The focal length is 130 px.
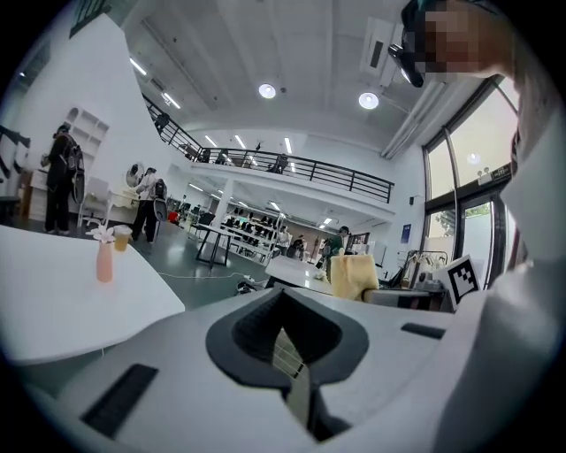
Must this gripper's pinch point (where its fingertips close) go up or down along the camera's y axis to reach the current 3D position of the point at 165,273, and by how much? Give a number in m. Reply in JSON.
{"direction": "down", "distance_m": 0.699}

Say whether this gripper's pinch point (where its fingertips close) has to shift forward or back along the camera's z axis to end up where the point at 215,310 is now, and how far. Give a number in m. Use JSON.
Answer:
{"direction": "back", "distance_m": 0.045}

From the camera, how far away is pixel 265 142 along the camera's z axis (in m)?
4.96

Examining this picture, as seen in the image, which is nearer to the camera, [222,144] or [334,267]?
[334,267]

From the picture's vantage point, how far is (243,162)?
4577 millimetres

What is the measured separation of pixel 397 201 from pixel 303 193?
117.57 inches

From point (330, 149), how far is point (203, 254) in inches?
204.12

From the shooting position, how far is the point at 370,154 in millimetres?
4044

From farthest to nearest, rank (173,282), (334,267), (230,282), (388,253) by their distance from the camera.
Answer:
(388,253) > (230,282) > (173,282) > (334,267)

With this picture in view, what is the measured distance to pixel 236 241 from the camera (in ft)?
15.27

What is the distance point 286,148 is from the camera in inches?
194.56

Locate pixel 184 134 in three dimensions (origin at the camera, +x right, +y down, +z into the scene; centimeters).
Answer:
(-380.9, -345.4, 389.9)

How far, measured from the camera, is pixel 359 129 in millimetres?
3782

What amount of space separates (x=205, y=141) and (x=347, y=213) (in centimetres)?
712.2

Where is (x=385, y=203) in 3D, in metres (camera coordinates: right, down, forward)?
(3.174, -0.604, 3.486)

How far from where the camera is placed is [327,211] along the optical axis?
17.005 feet

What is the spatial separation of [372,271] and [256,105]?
5.76 metres

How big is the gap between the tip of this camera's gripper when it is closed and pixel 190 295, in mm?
1906

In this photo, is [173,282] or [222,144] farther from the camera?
[222,144]

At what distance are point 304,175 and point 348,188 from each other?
1.49m

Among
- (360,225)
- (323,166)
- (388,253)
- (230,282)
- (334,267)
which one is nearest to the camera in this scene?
(334,267)

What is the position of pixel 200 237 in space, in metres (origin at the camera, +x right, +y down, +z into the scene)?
(-2.951, 0.540, 4.329)

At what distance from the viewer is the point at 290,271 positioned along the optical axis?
1386 mm

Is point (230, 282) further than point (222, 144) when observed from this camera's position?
No

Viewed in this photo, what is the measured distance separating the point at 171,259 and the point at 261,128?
5.18 metres

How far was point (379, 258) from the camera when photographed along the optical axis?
3.35 meters

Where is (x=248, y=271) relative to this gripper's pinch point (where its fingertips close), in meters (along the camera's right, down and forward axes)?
(-0.833, 1.120, 2.931)
